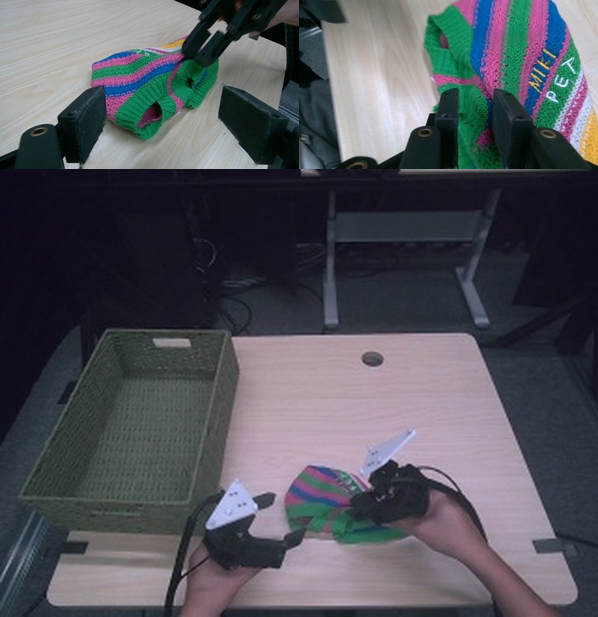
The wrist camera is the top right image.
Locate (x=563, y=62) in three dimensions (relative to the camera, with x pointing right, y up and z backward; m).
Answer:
(0.077, 0.015, -0.119)

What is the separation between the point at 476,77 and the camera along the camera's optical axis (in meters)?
0.124

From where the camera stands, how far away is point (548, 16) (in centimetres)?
14.1

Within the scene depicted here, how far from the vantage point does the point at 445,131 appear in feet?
0.221

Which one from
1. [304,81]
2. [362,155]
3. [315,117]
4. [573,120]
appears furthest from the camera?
[304,81]

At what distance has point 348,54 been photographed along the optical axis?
0.686 feet

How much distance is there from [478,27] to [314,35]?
1314mm

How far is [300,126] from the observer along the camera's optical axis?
0.924 ft

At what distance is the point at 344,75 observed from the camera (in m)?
0.200

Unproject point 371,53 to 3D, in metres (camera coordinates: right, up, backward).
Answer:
(-0.083, 0.033, -0.204)

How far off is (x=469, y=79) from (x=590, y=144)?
8.1cm

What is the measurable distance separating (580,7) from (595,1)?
0.015 metres

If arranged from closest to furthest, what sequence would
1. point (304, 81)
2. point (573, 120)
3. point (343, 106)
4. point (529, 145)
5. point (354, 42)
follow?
1. point (529, 145)
2. point (573, 120)
3. point (343, 106)
4. point (354, 42)
5. point (304, 81)

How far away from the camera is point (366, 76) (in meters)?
0.195

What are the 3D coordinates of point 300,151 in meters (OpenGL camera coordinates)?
(-0.201, -0.092, -0.256)

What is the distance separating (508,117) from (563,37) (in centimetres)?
9.3

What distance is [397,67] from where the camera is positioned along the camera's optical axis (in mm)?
191

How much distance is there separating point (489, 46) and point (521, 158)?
81 millimetres

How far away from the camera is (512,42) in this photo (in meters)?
0.130

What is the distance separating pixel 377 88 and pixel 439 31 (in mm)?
83

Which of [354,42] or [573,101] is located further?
[354,42]

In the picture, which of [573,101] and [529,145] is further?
[573,101]

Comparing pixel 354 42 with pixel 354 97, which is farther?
pixel 354 42
